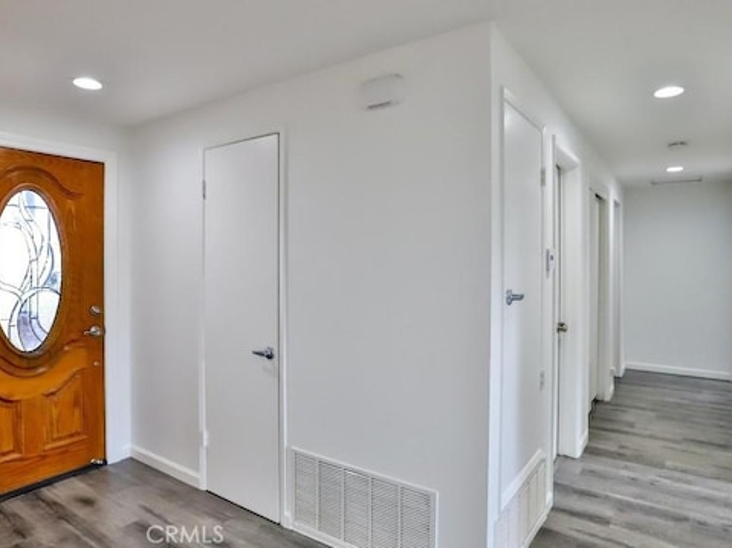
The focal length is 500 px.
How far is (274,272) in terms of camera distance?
104 inches

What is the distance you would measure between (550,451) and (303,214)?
199cm

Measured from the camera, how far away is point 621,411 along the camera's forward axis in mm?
4884

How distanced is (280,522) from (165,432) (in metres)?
1.14

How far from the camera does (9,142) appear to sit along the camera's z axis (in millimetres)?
2863

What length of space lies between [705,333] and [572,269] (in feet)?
12.7

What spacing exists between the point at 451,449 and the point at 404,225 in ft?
3.13

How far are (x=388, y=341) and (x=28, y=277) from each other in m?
2.34

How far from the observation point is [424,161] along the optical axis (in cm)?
210

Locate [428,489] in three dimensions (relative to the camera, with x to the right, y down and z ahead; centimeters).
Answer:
(26, 91, 211)

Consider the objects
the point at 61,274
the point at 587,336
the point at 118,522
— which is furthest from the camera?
the point at 587,336

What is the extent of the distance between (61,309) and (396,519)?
2.46 m

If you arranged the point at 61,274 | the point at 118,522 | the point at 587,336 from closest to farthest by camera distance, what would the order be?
the point at 118,522 < the point at 61,274 < the point at 587,336

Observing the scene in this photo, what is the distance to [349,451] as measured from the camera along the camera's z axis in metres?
2.35

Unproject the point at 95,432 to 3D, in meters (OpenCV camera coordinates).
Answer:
(-1.87, 1.10, 3.33)

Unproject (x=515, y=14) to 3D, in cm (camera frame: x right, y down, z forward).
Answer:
(56, -98, 190)

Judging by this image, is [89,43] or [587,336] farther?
[587,336]

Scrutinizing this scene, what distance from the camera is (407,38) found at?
210 cm

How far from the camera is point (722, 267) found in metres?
6.29

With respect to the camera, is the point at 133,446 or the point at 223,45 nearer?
the point at 223,45

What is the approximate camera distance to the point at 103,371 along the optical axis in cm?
337

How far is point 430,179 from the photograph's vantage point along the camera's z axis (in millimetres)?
2087

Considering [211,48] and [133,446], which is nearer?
[211,48]
